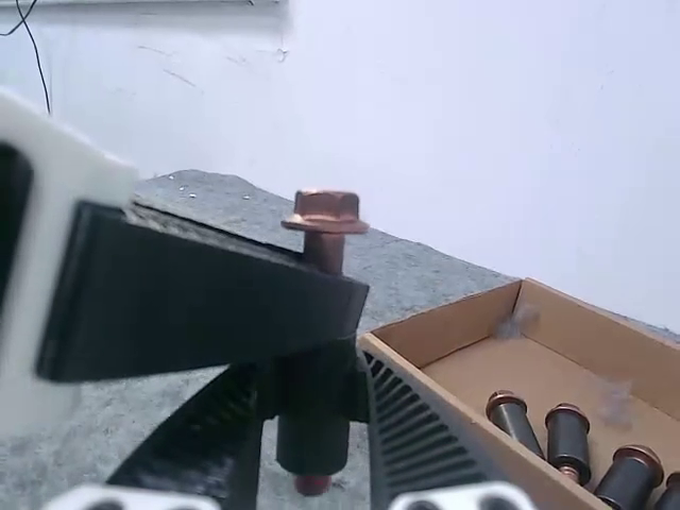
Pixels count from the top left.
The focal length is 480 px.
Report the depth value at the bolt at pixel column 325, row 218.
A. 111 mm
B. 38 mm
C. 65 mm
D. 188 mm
A
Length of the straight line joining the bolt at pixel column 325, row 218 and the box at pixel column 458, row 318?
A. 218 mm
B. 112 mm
A
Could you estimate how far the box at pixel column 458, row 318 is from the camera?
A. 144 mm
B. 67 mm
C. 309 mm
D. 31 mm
C
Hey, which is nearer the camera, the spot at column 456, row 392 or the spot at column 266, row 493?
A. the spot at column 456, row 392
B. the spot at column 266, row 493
B
